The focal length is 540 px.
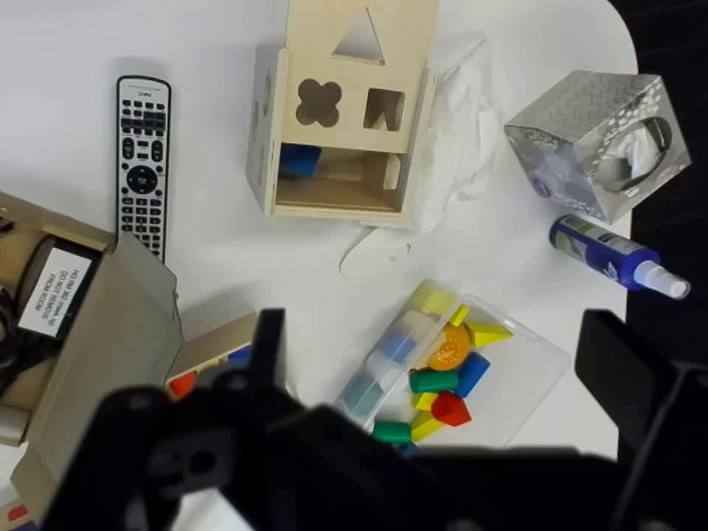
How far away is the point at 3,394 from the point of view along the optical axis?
59.2cm

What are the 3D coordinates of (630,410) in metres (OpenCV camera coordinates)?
(0.067, 0.035, 0.135)

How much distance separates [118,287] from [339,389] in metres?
0.345

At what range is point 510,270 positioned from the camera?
754 millimetres

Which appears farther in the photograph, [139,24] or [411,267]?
[411,267]

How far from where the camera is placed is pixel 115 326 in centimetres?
50.8

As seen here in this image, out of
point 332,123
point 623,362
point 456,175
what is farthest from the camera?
point 456,175

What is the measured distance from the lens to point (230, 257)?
63.1 cm

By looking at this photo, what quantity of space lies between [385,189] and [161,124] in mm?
234

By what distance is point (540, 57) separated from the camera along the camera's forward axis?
0.648m

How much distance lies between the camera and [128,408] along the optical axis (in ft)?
0.333

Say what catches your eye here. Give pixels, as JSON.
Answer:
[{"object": "clear plastic bin", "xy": [515, 383]}]

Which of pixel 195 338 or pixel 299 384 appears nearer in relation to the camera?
pixel 195 338

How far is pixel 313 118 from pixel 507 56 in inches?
11.21

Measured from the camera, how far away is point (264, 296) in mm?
663

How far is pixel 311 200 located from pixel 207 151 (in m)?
0.148

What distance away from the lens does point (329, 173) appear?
60.7 cm

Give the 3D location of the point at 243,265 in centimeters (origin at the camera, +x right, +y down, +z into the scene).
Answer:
(-13.2, 0.0, 63.9)
